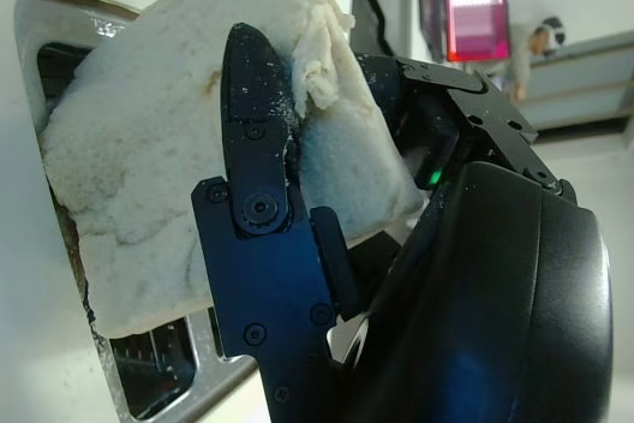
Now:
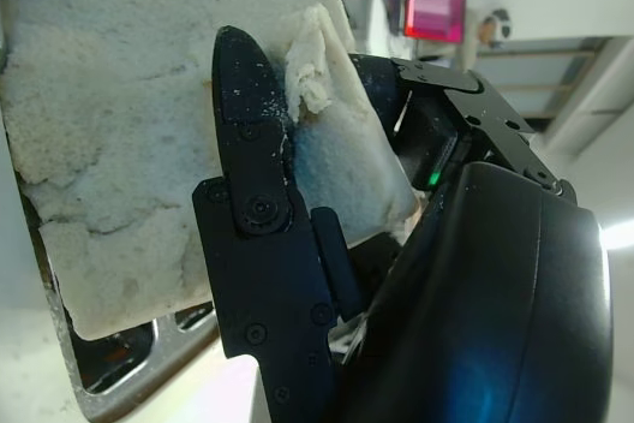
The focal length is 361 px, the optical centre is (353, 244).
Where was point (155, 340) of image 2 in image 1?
[197, 370]
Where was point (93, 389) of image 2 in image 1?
[141, 417]
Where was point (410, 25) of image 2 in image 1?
[453, 51]
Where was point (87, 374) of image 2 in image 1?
[136, 403]
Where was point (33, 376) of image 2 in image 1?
[82, 402]
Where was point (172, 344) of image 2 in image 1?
[214, 375]
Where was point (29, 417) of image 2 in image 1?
out of view
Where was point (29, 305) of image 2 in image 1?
[78, 340]
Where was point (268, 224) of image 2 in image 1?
moved
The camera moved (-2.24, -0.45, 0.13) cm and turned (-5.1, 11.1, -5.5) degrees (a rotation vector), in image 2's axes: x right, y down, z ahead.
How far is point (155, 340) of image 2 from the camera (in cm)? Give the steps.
Match in image 1: (197, 370)
Lens distortion: small
Without the rotation = (197, 370) rotated by (5.1, -11.1, 5.5) degrees = (100, 327)
Parallax in x = 100 - 155 = -55 px
Pixels from centre = 100 - 353 = -253 px
Depth = (focal length × move right - pixels from centre × move ahead) / parallax = (361 × (-2.24) - (-253) × 0.13) / (-55) = (-808.64 - (-32.89)) / (-55) = -775.75 / (-55) = 14.1 cm
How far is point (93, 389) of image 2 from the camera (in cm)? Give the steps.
Match in image 1: (141, 417)
Lens distortion: small
Without the rotation = (141, 417) rotated by (5.1, -11.1, 5.5) degrees = (28, 375)
Parallax in x = 28 - 93 = -65 px
Pixels from centre = 28 - 353 = -325 px
Depth = (focal length × move right - pixels from centre × move ahead) / parallax = (361 × (-2.24) - (-325) × 0.13) / (-65) = (-808.64 - (-42.25)) / (-65) = -766.39 / (-65) = 11.8 cm
